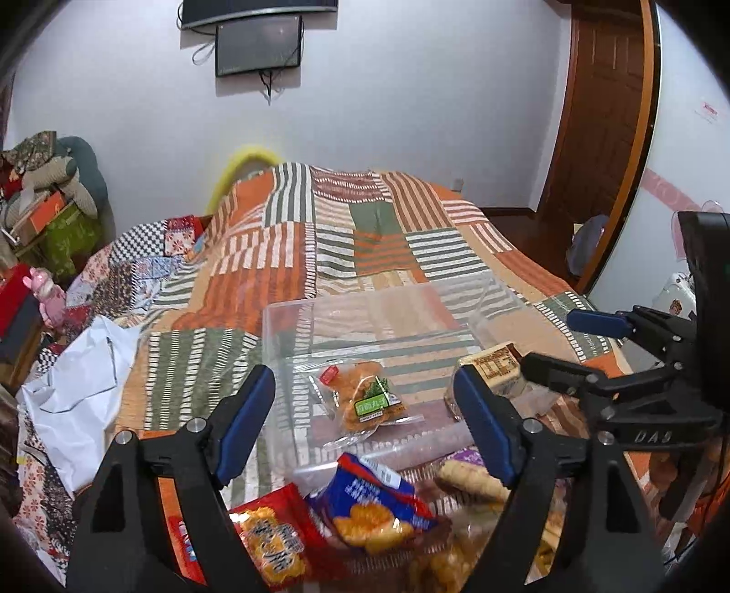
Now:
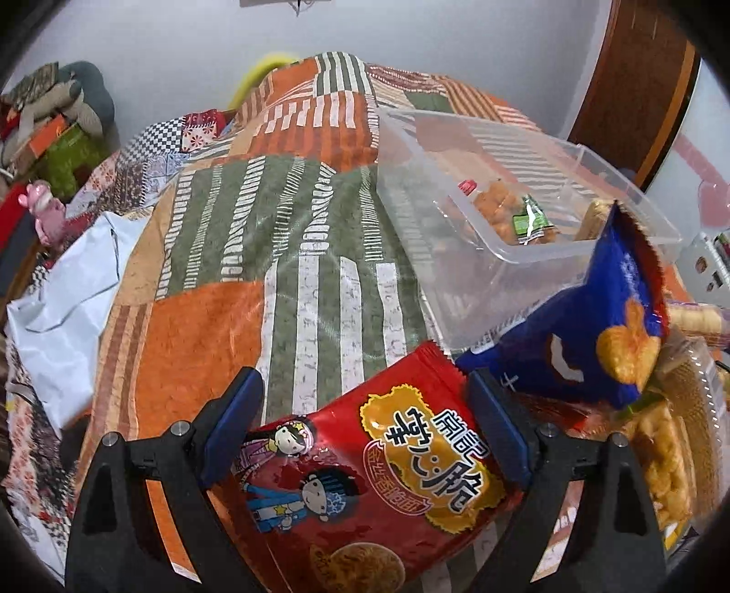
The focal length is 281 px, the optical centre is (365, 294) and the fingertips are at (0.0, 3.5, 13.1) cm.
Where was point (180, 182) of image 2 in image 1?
[151, 340]
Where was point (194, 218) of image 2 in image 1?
[163, 375]
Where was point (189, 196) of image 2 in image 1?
[158, 354]
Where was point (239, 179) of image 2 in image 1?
[188, 348]
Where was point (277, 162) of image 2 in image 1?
[212, 336]
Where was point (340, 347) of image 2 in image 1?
[245, 479]
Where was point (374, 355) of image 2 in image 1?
[265, 485]
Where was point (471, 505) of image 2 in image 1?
[284, 571]
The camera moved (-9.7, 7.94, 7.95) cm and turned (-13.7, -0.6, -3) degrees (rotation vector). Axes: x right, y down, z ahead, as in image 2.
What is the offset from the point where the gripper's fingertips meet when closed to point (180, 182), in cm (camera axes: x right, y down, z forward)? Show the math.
In image 1: (151, 340)
Lens distortion: too large to triangulate
Depth by eye ≈ 19.8 cm
Right of the camera ≈ -16.8 cm
Down from the camera ≈ -10.2 cm
Offset = (right, down, depth) - fingertips = (-16.8, -10.2, 19.8) - (0.0, 3.5, 13.1) = (-16.8, -13.7, 6.7) cm
Between the fingers? no
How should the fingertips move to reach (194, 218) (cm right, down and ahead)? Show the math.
In image 1: (163, 375)
Lens distortion: too large to triangulate
Depth by eye ≈ 18.7 cm
Right of the camera ≈ -13.6 cm
Down from the camera ≈ -6.0 cm
Offset = (right, down, depth) - fingertips = (-13.6, -6.0, 18.7) - (0.0, 3.5, 13.1) = (-13.6, -9.5, 5.6) cm
Between the fingers? no
